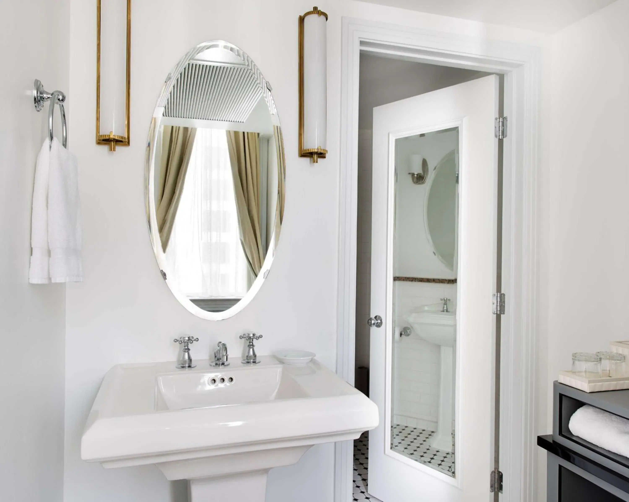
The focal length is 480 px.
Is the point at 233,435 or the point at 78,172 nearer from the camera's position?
the point at 233,435

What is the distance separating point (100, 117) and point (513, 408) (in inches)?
81.6

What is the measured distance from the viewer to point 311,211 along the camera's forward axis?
1.90m

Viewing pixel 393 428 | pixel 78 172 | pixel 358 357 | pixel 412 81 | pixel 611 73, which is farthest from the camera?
pixel 358 357

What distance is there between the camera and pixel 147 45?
1.69 metres

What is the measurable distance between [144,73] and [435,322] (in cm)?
171

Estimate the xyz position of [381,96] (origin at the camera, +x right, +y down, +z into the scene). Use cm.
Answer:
(48, -110, 344)

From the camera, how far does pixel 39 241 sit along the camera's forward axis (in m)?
1.22

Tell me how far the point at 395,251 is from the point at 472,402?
802 mm

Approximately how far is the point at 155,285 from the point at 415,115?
1.50 metres

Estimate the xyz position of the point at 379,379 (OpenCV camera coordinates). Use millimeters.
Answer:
(336, 666, 2504)

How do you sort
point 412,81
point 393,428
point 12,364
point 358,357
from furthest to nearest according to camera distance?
point 358,357
point 412,81
point 393,428
point 12,364

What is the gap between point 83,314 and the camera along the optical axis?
1.64 m

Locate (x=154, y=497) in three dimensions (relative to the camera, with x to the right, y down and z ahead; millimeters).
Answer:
(-559, 860, 1688)

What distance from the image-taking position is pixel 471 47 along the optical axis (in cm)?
210

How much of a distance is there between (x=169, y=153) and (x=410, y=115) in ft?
4.14

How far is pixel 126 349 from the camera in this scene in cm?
168

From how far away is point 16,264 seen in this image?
3.63 feet

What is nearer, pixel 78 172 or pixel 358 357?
pixel 78 172

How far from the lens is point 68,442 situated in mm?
1628

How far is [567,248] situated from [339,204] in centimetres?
106

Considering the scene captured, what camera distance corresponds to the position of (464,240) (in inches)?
90.5

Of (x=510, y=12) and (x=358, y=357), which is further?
(x=358, y=357)
